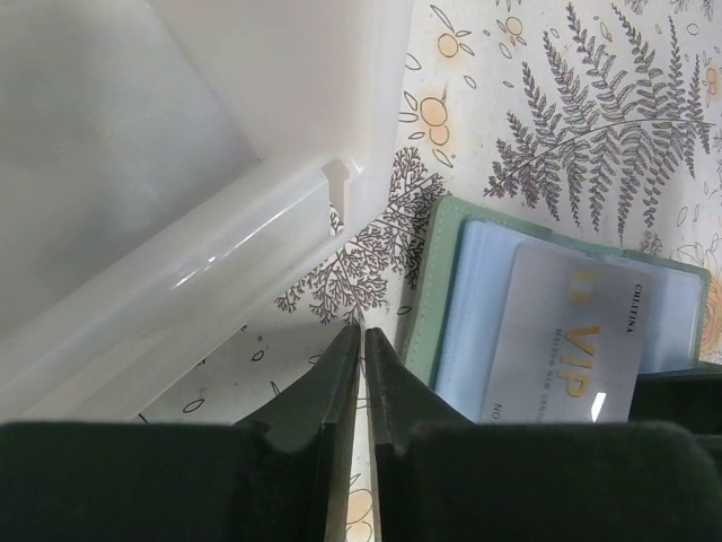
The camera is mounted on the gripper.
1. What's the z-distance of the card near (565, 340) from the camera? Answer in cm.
17.1 cm.
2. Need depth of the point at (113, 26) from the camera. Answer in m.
0.117 m.
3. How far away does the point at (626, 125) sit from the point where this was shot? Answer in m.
0.213 m.
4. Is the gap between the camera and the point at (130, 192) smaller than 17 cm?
Yes.
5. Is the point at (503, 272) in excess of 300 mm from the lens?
No.
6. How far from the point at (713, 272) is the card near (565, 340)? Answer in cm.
14.4 cm.
